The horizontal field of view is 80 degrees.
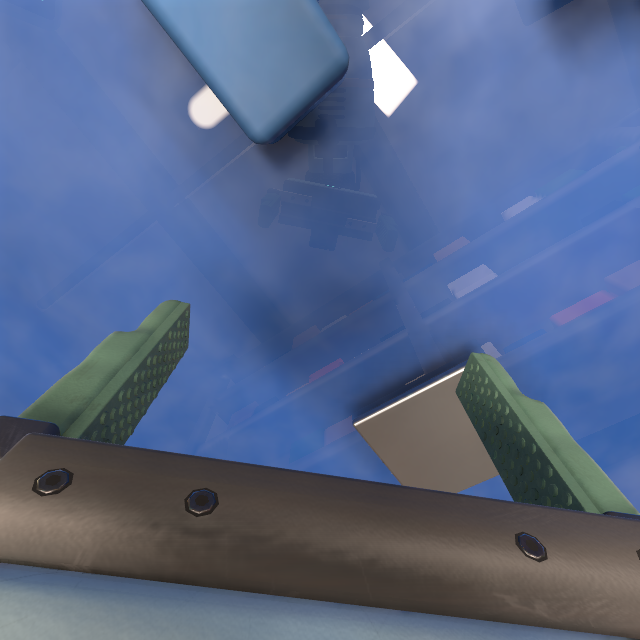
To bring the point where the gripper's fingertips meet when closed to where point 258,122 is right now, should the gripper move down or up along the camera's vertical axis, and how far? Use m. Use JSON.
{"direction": "up", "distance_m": 0.112}

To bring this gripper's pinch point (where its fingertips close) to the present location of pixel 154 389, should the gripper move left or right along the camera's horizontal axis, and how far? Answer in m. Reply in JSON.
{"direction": "left", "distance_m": 0.056}

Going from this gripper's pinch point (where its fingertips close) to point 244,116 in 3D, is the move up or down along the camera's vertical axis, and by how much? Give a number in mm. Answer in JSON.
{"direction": "up", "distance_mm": 115}

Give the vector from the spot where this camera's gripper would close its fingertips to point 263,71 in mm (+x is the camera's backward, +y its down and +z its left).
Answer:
(-32, -132, 31)

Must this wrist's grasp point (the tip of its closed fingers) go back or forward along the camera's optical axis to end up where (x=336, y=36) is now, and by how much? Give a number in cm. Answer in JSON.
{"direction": "forward", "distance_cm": 2.9}

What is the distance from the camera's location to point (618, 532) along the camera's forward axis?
0.064 metres

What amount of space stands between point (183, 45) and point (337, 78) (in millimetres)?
75

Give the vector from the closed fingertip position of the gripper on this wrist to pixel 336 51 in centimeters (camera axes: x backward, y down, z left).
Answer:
(-2.9, -13.9, -0.4)

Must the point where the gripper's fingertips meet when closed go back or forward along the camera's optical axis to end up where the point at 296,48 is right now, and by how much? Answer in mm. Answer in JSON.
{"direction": "forward", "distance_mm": 28}

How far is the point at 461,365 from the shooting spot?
11.06 inches

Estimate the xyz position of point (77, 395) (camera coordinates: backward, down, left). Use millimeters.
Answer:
(-87, 17, 55)

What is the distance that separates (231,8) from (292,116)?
51 millimetres

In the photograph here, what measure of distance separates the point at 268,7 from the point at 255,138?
0.180 feet

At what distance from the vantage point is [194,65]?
18.7 centimetres

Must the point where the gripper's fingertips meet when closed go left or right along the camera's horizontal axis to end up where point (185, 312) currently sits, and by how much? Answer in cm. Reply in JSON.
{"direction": "left", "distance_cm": 5.3}

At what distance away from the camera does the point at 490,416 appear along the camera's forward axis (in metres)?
0.129

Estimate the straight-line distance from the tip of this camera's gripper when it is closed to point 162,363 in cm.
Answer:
6.2

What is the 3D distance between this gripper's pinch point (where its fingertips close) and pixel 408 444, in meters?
0.193

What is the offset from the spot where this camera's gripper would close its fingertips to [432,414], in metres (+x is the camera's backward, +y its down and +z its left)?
(-0.144, 0.062, -0.084)

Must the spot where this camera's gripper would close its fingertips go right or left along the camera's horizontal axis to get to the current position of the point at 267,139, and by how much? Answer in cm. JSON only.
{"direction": "left", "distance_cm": 3.2}
